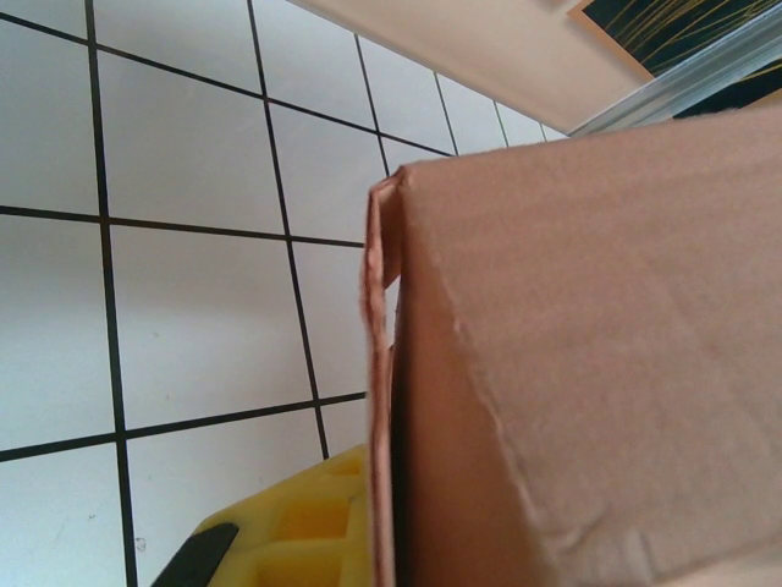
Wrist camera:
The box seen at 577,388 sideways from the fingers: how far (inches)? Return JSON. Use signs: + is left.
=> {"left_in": -0.7}
